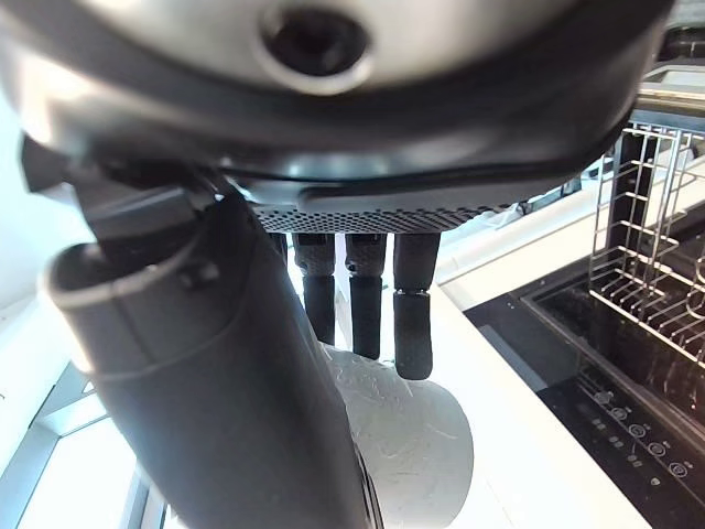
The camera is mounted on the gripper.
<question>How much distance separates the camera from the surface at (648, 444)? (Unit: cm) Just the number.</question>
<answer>36.0</answer>
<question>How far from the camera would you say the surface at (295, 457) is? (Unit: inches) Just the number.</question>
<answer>2.7</answer>
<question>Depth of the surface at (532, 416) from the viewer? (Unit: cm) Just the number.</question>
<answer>37.7</answer>
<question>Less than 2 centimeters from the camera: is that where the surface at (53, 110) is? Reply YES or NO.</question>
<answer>NO</answer>
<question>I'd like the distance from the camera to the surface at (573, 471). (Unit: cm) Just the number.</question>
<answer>32.4</answer>
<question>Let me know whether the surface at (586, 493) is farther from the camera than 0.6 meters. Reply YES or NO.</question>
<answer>NO</answer>
